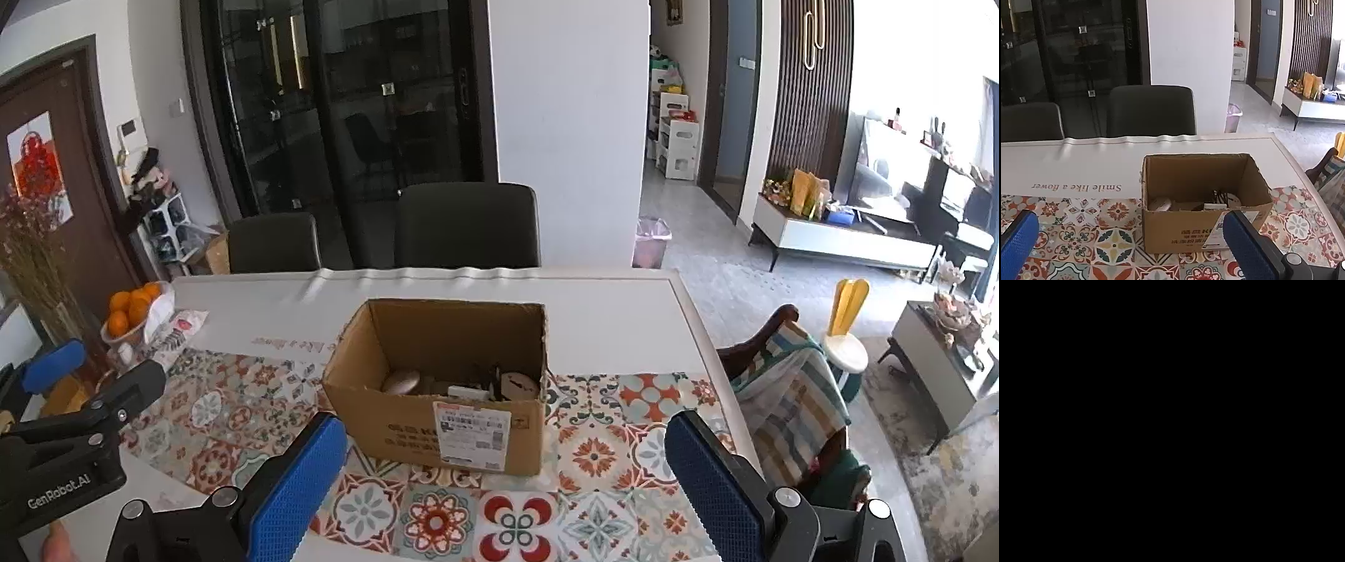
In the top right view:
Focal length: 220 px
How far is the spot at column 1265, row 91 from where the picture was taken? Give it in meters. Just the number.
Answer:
3.309
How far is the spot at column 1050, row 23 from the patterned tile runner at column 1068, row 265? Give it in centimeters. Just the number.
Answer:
157.0
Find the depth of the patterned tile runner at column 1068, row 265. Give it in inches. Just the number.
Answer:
14.6
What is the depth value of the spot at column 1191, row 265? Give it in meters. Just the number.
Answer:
0.402
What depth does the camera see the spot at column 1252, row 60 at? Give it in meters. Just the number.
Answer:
3.466
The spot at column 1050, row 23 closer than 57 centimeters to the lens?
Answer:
No
